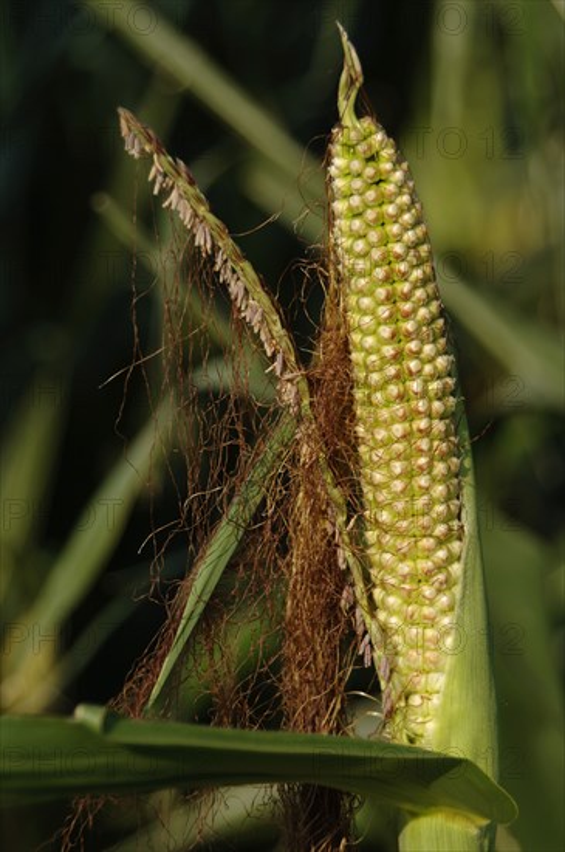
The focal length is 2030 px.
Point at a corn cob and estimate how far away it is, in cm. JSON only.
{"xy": [397, 411], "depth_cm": 55.8}
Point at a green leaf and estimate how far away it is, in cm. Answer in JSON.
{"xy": [226, 542], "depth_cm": 57.8}
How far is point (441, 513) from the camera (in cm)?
56.5
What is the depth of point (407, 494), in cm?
56.4
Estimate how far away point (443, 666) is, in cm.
56.8
